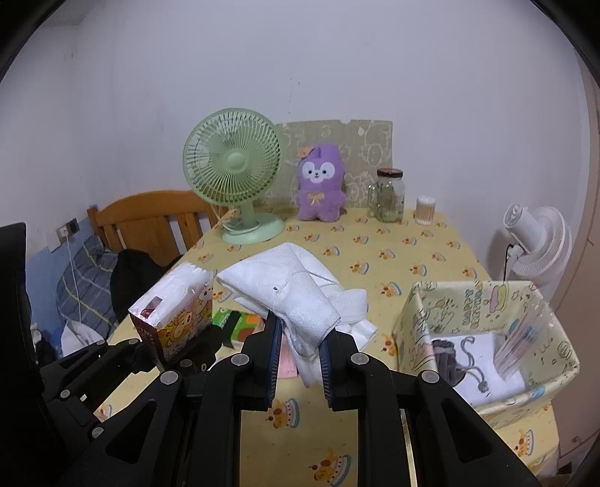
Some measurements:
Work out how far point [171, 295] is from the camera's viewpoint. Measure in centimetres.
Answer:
9.9
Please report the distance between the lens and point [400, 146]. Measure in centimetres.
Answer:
57.6
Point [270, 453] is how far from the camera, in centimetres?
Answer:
16.6
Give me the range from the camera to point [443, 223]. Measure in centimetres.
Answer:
56.2
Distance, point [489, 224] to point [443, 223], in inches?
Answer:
11.1
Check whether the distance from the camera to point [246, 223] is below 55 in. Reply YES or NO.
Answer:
YES
